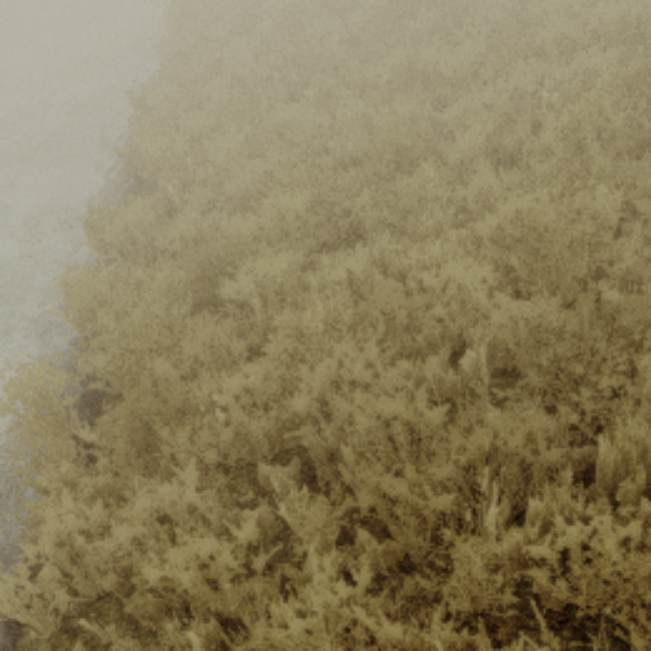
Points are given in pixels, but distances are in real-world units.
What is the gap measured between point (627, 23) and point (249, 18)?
249 inches

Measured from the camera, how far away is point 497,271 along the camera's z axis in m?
5.90

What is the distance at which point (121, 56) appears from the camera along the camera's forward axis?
17.6 meters

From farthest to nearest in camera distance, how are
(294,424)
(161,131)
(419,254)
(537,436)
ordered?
(161,131) > (419,254) > (294,424) > (537,436)

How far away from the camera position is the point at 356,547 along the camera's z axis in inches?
166

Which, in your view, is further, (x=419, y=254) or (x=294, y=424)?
(x=419, y=254)

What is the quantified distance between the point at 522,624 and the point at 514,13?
809 cm

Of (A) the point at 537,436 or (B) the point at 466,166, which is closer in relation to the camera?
(A) the point at 537,436

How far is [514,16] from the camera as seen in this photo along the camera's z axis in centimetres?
1014

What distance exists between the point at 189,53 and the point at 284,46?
293cm

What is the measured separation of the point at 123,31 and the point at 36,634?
18133mm

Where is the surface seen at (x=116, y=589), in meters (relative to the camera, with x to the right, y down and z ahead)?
(-1.23, 1.55, 4.41)

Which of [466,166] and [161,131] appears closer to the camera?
[466,166]

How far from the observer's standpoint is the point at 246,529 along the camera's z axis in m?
3.91

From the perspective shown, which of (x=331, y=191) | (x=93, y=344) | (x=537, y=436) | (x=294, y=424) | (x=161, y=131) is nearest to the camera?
(x=537, y=436)

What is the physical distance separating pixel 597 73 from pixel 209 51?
6399 mm

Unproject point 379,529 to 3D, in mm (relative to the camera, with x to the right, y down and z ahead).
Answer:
(305, 1182, 4466)

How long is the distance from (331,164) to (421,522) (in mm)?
5268

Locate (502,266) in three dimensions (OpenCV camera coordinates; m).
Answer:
(1.24, -0.35, 6.00)

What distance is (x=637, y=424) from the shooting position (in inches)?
159

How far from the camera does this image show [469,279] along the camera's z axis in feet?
18.2

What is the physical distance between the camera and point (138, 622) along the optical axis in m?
4.27

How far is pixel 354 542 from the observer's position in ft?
14.5
